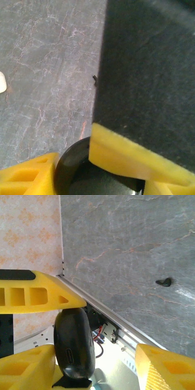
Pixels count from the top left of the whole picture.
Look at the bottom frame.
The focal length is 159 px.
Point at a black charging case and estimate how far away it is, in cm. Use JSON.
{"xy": [73, 345], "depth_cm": 8.8}
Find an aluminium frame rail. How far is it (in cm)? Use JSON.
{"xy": [125, 329], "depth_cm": 44.0}
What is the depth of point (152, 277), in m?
0.324
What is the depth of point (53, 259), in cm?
70.1
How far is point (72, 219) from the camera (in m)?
0.504
